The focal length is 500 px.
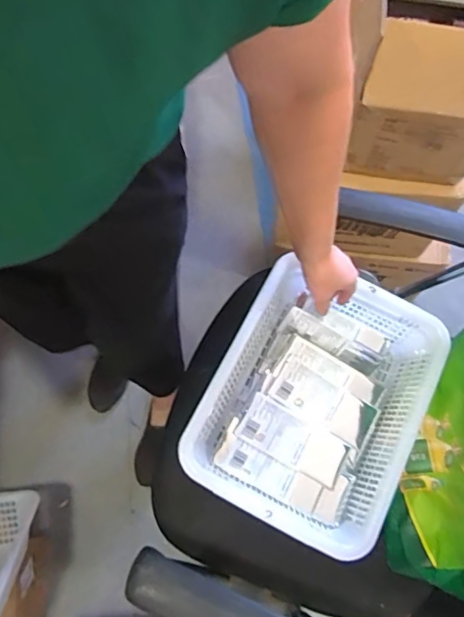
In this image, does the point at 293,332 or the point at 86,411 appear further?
the point at 86,411

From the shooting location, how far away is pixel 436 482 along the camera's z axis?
2.217ft

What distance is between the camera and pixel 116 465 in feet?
4.057

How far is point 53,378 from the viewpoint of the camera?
52.38 inches

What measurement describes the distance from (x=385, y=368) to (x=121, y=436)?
74.0 cm

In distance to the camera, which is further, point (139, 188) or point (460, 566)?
point (460, 566)

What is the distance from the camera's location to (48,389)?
1323 millimetres

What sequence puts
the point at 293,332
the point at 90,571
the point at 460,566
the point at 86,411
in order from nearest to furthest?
the point at 460,566 → the point at 293,332 → the point at 90,571 → the point at 86,411

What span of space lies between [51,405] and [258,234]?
0.764 metres

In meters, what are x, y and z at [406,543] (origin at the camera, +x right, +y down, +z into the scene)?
(0.238, 0.320, 0.683)

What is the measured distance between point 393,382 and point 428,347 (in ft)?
0.264

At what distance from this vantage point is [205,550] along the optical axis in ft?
2.385

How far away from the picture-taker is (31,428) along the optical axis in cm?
128.6

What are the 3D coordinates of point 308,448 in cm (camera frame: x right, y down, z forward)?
(11.0, 20.0, 71.5)

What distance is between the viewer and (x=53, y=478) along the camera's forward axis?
124.4cm

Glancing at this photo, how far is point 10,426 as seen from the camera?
1.286 meters

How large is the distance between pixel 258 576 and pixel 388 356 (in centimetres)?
38.5

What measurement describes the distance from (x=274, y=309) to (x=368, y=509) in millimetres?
314

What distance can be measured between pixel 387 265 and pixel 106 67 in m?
1.133

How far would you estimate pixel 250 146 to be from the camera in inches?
62.68

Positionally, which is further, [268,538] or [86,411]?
[86,411]

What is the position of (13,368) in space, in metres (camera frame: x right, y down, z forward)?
(-0.583, 0.160, 1.337)

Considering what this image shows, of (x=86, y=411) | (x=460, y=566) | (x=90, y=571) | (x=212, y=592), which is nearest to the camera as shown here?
(x=212, y=592)
